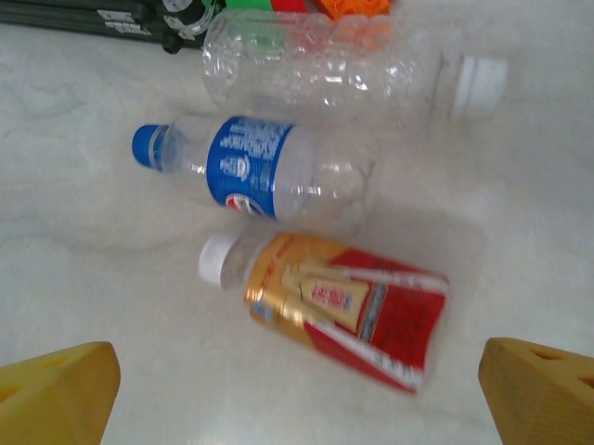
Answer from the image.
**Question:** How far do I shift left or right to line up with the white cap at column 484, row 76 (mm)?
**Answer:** 91 millimeters to the right, roughly.

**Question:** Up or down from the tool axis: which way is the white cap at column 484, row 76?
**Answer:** It's up.

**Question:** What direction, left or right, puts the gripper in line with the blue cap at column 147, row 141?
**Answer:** The blue cap at column 147, row 141? left.

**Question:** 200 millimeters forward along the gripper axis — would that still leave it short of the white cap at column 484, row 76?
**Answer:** no

